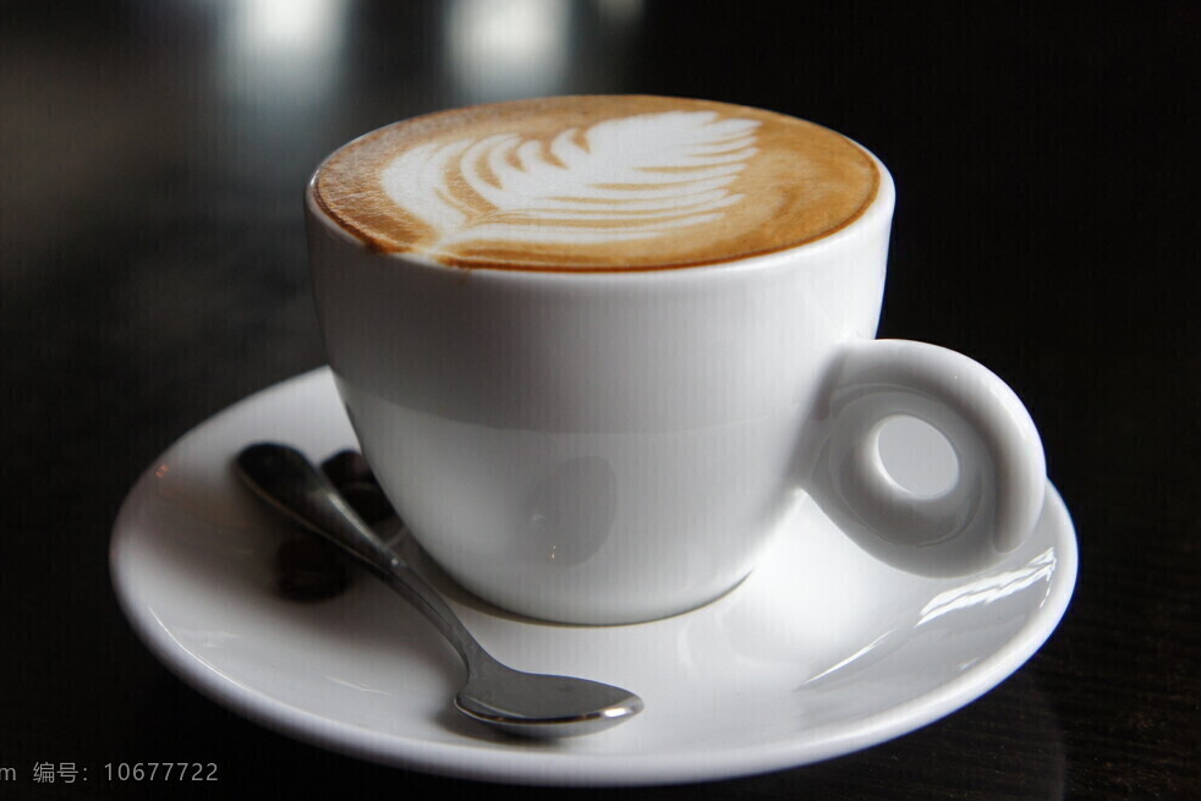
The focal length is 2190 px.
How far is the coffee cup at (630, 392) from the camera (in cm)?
33.6
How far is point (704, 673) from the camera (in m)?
0.338
